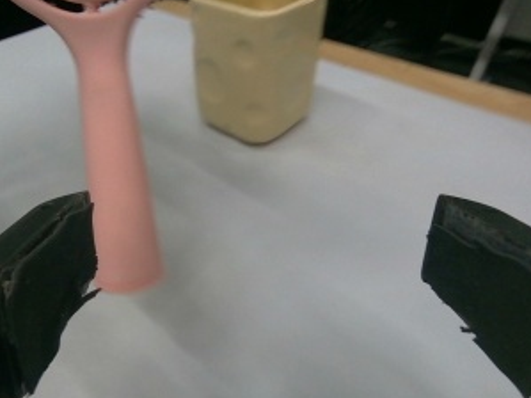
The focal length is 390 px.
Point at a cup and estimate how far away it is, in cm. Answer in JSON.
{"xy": [258, 16], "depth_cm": 25.0}
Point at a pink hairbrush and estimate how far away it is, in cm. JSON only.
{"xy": [91, 9], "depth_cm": 15.1}
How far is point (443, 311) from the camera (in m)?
0.21
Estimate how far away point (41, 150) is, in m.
0.34
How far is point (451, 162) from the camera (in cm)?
30.4
